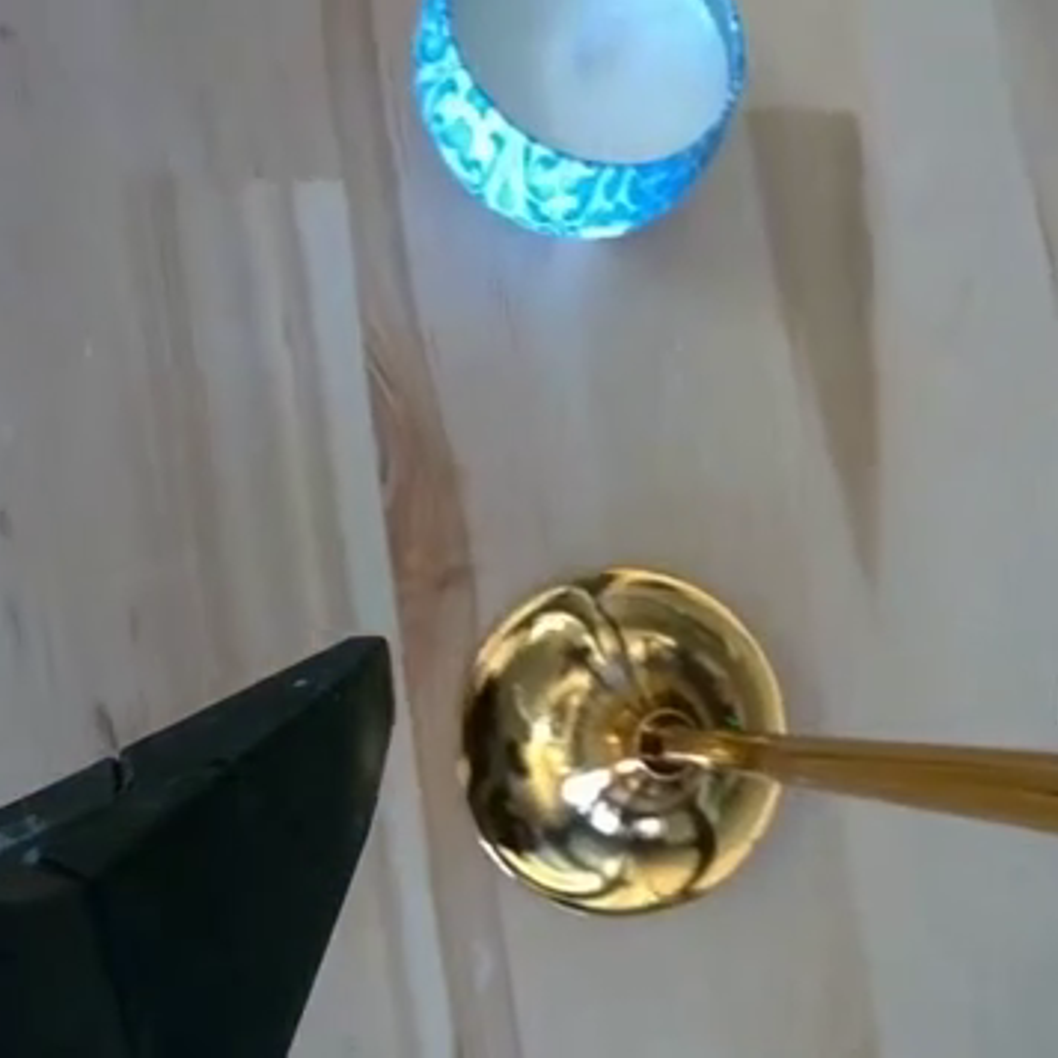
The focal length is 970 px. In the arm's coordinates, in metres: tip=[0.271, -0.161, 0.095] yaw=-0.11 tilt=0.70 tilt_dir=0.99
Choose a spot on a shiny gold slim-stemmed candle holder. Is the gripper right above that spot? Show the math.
Shiny gold slim-stemmed candle holder: at (622, 741)
Spot straight below the gripper: (549, 734)
Offset right in the image ≈ 0.013 m
Offset up in the image ≈ -0.002 m
Image right, in the arm's axes = (cos(yaw), sin(yaw)) = (cos(-0.11), sin(-0.11)) = (0.994, -0.110)
Image up, in the arm's axes = (-sin(yaw), cos(yaw)) = (0.110, 0.994)
Move = offset right × image right + offset up × image up = 0.013 × (0.994, -0.110) + (-0.002) × (0.110, 0.994) = (0.013, -0.003) m
Target = tip + move = (0.271, -0.161) + (0.013, -0.003) = (0.284, -0.164) m
Distance to move = √(0.013² + (-0.003)²) = 0.013 m
Lined up (within 0.02 m)? 0.013 < 0.02, so yes
